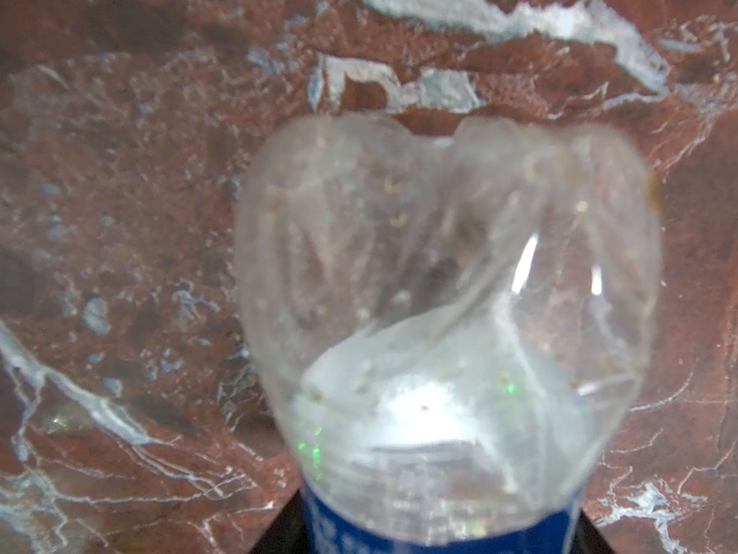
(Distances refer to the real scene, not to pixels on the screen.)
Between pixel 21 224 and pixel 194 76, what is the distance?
0.05 metres

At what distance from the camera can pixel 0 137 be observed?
9.0cm

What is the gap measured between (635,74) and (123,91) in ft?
0.36

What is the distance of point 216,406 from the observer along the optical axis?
0.369 ft

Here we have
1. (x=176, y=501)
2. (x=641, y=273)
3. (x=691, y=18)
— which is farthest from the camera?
(x=176, y=501)

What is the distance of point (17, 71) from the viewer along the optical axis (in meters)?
0.09

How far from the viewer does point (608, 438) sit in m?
0.12

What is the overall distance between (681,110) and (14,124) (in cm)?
14.6

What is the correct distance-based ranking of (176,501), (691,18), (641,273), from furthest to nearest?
(176,501)
(641,273)
(691,18)

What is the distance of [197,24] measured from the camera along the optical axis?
82mm

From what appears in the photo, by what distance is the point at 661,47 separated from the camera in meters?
0.08

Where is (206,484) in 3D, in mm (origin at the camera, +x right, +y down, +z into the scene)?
(-47, 58, 122)

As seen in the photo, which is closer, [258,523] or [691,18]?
[691,18]

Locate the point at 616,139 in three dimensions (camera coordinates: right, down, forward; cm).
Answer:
(6.1, -3.2, 8.6)

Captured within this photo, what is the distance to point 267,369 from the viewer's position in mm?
110

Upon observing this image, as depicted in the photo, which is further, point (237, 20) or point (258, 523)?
point (258, 523)

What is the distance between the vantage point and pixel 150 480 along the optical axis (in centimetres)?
12.1

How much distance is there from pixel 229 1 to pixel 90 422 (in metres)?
0.10

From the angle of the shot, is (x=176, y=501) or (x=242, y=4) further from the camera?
(x=176, y=501)

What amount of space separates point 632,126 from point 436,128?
0.159 feet

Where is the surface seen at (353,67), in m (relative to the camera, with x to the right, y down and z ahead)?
(-0.002, -0.041, 0.083)

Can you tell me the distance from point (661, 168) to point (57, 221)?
14.2 cm

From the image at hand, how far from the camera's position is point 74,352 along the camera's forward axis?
0.351ft
